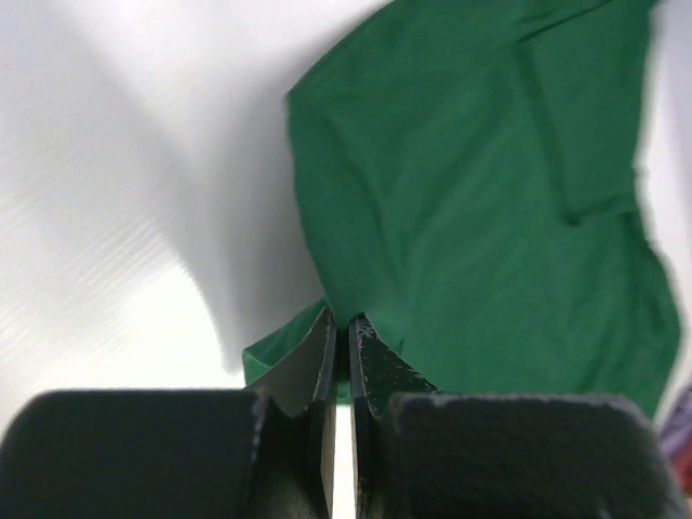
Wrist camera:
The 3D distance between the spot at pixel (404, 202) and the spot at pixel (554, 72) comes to 0.200m.
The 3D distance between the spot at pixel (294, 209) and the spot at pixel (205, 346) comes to 0.106m.
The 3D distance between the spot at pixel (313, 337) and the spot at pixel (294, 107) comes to 0.181m.
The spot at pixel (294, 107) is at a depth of 0.250m.
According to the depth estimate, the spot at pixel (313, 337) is 0.109m from the camera.
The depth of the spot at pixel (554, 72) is 0.372m.
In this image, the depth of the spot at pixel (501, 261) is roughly 0.383m.
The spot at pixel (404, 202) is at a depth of 0.308m.
